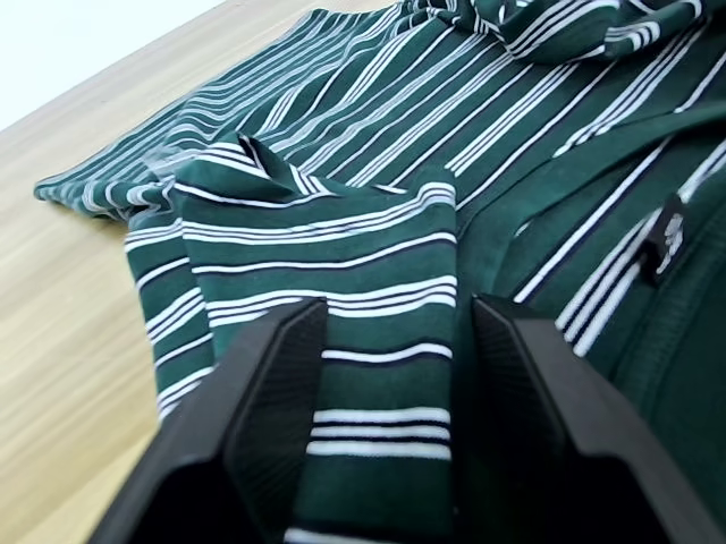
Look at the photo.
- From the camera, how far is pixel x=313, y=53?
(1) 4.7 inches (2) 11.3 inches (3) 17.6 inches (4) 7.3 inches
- (2)
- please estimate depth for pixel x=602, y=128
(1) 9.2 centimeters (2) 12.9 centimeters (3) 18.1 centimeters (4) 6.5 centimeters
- (2)
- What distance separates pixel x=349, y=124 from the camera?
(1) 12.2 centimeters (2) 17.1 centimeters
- (2)
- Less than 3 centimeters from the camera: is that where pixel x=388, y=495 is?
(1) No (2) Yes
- (1)
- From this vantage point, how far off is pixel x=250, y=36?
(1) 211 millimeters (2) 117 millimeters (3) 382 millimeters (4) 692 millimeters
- (3)
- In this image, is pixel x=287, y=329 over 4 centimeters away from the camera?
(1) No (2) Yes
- (2)
